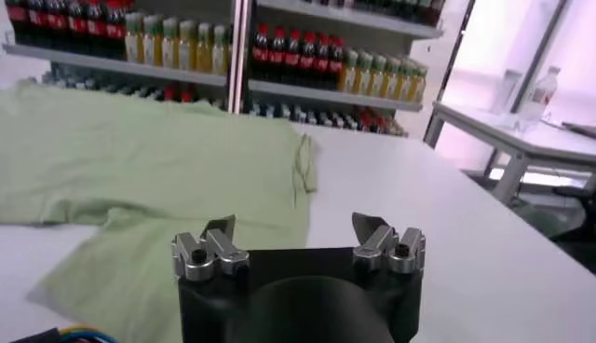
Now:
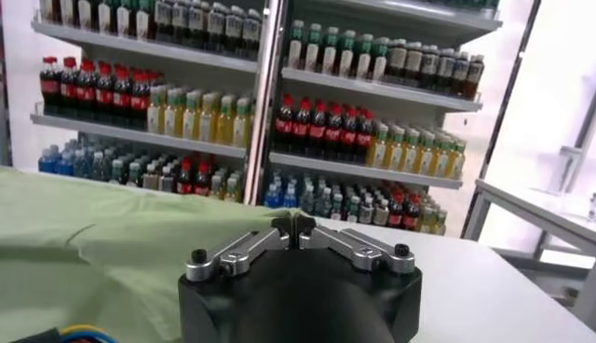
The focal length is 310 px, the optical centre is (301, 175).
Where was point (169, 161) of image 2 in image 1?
[151, 91]
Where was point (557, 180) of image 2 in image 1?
[502, 101]
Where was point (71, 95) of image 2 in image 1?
[42, 23]
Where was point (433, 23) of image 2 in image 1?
out of view
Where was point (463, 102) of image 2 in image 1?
[426, 29]
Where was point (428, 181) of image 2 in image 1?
[393, 105]
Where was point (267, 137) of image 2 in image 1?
[245, 65]
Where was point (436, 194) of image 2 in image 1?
[400, 117]
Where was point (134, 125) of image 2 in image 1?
[113, 54]
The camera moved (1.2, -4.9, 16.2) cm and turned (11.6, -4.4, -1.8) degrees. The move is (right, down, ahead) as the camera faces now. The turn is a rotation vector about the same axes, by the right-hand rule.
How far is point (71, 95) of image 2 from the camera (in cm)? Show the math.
In image 1: (42, 23)
Lens distortion: small
Corrected for the turn = (42, 23) rotated by (-11.6, 4.4, 1.8) degrees = (100, 94)
Disparity in x = 100 - 71 = 29 px
Pixels from centre = 100 - 301 = -201 px
Depth = (focal length * move right - pixels from centre * move ahead) / disparity = (310 * 1.2 - (-201) * 16.2) / 29 = (372 - (-3256.2)) / 29 = 3628.2 / 29 = 125.1 cm
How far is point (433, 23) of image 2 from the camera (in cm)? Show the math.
In image 1: out of view, so can't triangulate
Depth by eye ≈ 137.4 cm
